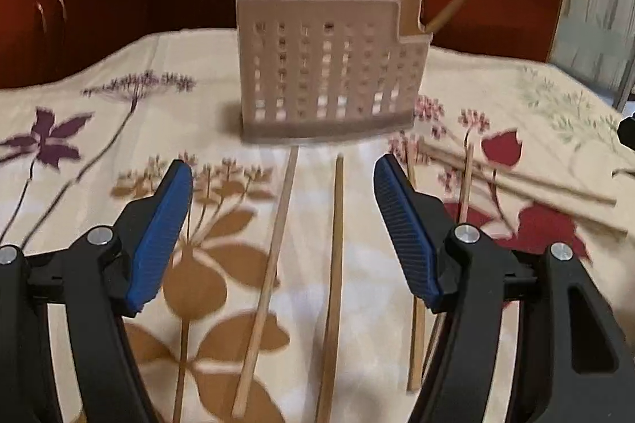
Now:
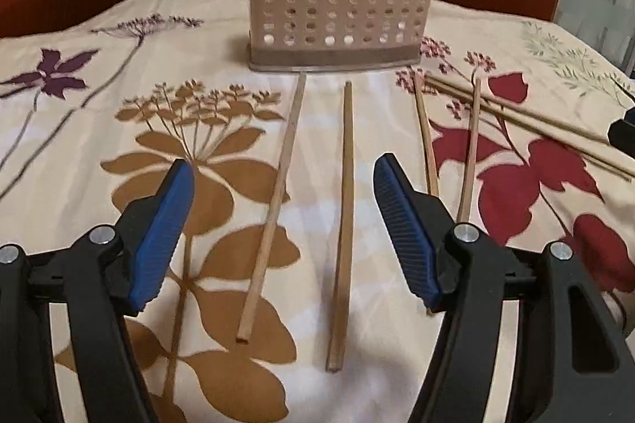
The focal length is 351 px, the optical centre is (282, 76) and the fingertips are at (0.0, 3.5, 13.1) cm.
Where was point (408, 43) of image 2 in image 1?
[401, 110]
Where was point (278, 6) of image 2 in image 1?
[269, 82]
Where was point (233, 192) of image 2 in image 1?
[226, 278]
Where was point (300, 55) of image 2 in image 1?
[292, 128]
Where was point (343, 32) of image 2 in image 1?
[335, 105]
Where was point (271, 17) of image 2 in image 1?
[262, 93]
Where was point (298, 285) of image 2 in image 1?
[288, 368]
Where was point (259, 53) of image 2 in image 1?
[250, 127]
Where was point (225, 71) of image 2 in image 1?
[217, 143]
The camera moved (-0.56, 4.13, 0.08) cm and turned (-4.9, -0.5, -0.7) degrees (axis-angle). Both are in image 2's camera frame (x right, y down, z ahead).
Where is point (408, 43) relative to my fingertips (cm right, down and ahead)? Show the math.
In image 1: (401, 110)
Lens distortion: too large to triangulate
Depth ~ 34.4 cm
Right of the camera ~ 13.1 cm
Down from the camera ~ -3.5 cm
Offset = (right, down, depth) - fingertips = (13.1, -3.5, 34.4) - (0.0, 3.5, 13.1) = (13.1, -7.0, 21.3) cm
Would closing now pinch that exact spot? no
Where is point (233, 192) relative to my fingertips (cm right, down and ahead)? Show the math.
In image 1: (226, 278)
Lens distortion: too large to triangulate
Depth ~ 21.0 cm
Right of the camera ~ -3.0 cm
Down from the camera ~ 7.3 cm
Offset = (right, down, depth) - fingertips = (-3.0, 7.3, 21.0) - (0.0, 3.5, 13.1) = (-3.0, 3.8, 7.9) cm
Would closing now pinch that exact spot? no
